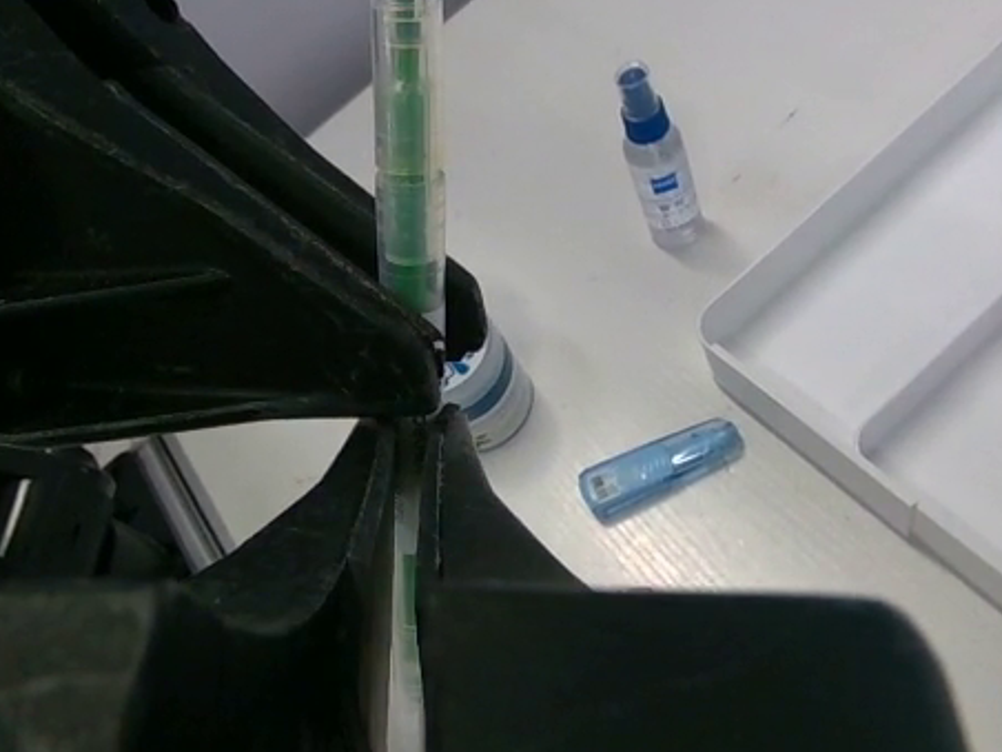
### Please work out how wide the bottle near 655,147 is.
About 3.1 cm.

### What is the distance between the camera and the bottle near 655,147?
It's roughly 45.2 cm from the lens.

